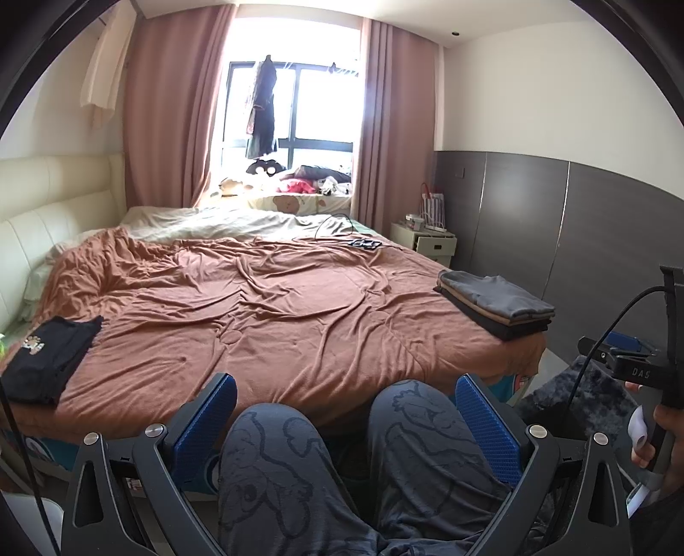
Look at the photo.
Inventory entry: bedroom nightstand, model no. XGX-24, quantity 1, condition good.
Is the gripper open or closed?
The gripper is open.
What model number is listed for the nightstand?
XGX-24
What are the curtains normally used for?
Blocking light and giving privacy
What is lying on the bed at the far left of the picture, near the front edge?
A folded black garment
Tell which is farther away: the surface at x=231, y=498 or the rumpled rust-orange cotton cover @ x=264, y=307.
the rumpled rust-orange cotton cover @ x=264, y=307
